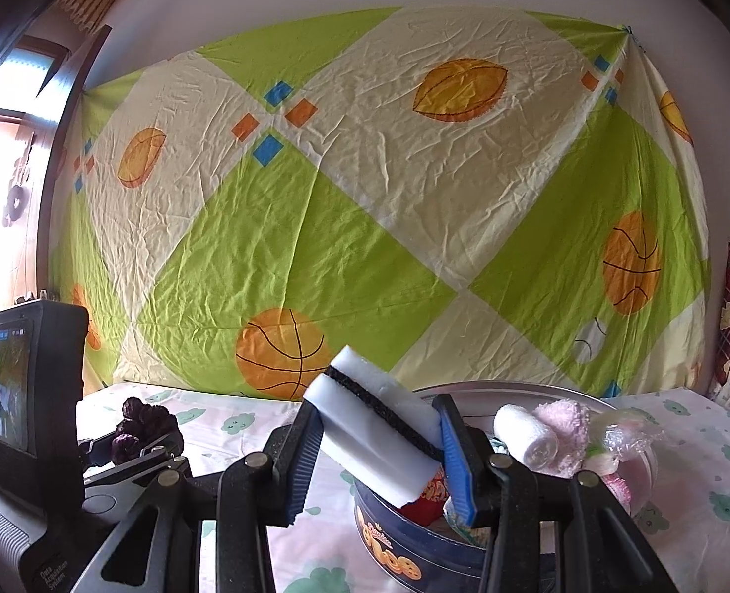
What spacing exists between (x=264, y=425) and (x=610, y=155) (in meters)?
0.673

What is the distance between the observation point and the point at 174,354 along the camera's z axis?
0.451 metres

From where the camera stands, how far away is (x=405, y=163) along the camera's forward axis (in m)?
0.366

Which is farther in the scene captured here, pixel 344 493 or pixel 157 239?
pixel 157 239

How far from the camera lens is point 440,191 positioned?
0.365m

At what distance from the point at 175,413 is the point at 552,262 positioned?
62.6cm

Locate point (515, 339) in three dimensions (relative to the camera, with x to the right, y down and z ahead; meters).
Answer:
(0.216, 0.058, 0.396)

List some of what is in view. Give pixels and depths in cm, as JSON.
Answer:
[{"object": "white roll", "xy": [527, 433], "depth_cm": 18.0}, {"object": "pink fluffy cloth", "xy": [566, 423], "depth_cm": 18.2}, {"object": "round dark blue cookie tin", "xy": [403, 562], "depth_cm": 13.0}]

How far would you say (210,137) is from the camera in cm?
39.9

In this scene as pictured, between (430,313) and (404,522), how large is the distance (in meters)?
0.290

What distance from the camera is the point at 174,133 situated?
0.409 metres

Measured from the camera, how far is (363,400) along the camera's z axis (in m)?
0.112

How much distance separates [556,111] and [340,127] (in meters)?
0.324

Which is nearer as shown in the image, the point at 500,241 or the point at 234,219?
the point at 500,241

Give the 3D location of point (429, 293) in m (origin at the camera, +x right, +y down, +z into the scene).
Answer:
(0.083, -0.004, 0.387)

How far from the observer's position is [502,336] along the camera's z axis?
39.9cm

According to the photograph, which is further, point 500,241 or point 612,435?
point 500,241

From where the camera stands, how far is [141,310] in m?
0.448
